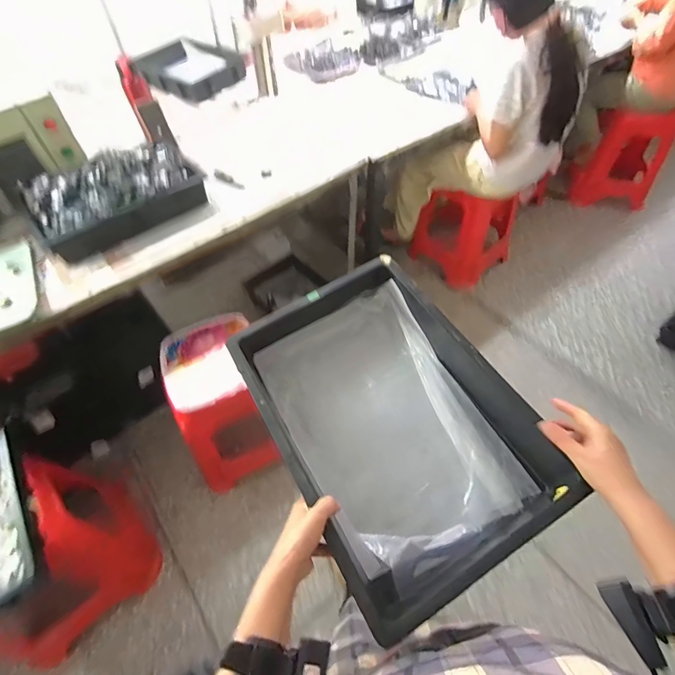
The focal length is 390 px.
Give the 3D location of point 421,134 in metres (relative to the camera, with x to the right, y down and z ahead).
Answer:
(0.298, -0.721, 1.371)

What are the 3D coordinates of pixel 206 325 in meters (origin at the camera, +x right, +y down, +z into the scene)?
(-0.379, -0.034, 1.109)

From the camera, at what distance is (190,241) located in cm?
102.3

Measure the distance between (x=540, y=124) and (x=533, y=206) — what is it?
2.638 feet

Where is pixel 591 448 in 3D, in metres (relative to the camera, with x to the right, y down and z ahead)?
(0.290, 0.127, 0.440)

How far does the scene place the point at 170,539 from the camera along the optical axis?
122.4cm

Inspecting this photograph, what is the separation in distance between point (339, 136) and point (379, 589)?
138.7 cm

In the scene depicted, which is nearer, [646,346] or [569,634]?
[569,634]

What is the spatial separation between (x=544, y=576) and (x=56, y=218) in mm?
1655

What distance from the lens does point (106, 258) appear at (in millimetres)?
984

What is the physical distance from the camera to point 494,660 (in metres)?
0.278

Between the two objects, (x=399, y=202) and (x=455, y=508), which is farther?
(x=399, y=202)

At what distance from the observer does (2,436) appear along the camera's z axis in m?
0.874

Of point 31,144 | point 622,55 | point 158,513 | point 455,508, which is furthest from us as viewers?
point 622,55

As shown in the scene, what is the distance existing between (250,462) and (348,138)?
3.819 feet

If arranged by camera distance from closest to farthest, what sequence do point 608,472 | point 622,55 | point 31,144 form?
1. point 608,472
2. point 31,144
3. point 622,55

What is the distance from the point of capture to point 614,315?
1641 mm

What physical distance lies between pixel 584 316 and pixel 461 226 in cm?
64.4

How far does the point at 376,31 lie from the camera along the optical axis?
6.179 feet

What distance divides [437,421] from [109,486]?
1.119 meters

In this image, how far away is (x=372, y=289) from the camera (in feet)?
2.247

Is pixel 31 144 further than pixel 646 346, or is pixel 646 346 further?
pixel 646 346

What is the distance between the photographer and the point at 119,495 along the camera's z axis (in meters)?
1.233
